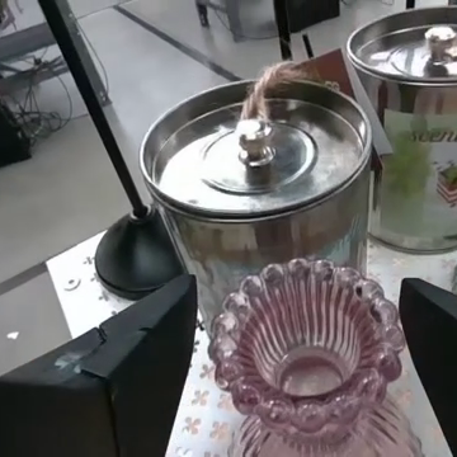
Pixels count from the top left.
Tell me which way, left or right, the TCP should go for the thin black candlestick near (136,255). left
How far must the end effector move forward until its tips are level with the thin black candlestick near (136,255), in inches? 3.9 inches
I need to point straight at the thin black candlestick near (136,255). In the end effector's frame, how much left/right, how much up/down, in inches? left 3.0 inches and down 1.1 inches
